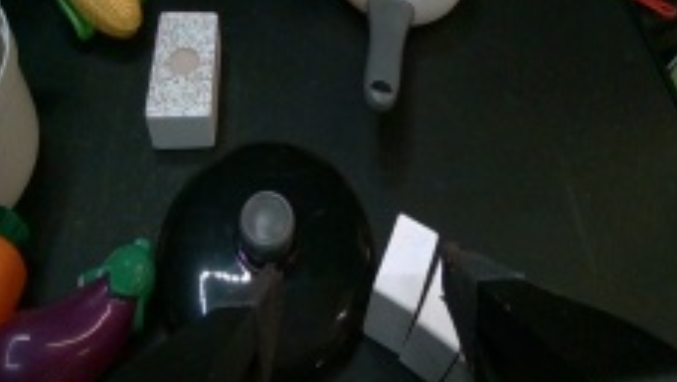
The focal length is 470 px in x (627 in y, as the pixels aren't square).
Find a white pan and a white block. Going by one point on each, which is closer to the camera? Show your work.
White pan: at (407, 1), depth ≈ 32.8 cm
White block: at (183, 91), depth ≈ 26.9 cm
Depths: 26.9 < 32.8
Answer: white block
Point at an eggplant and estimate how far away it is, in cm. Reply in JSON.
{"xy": [70, 341], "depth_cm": 18.5}
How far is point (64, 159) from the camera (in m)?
0.264
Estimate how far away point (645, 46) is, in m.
0.378
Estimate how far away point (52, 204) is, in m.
0.249
